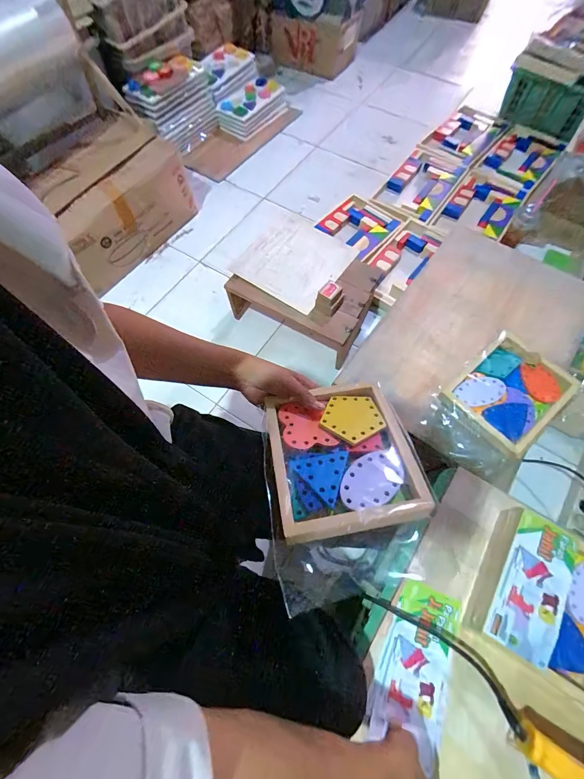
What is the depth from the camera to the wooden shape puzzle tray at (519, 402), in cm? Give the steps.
Opposite edges: (560, 367), (493, 445)
Actual span across the line of sight ≈ 18.2 cm
Span in pixels = √((560 − 493)² + (445 − 367)²) = 103 px
Focal length ≈ 320 px
Depth = focal length × actual span / span in pixels = 320 × 18.2 / 103 = 56.5 cm
